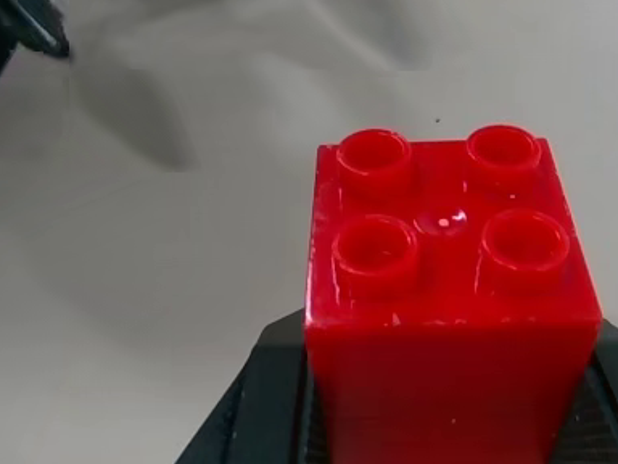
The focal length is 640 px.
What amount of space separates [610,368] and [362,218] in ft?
0.11

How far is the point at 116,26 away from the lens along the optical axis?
224 millimetres

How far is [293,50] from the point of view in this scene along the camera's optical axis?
0.669ft

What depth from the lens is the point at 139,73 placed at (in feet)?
0.67

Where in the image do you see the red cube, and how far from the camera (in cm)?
[446,308], 6.7 cm

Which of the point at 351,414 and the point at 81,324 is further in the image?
the point at 81,324

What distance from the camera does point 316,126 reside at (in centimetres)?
17.9

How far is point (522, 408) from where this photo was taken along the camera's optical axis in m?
0.07

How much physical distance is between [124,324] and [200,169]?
0.160ft

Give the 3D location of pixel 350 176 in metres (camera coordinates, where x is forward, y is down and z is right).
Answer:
(0.080, -0.007, 0.005)

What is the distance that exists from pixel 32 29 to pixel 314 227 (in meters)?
0.10

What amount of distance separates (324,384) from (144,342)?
0.244 ft

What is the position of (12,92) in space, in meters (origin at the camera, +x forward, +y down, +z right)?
(0.206, -0.043, -0.091)

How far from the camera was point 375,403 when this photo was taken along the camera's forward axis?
7.6 cm

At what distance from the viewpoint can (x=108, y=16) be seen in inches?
9.00

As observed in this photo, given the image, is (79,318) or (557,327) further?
(79,318)

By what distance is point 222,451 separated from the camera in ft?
0.21
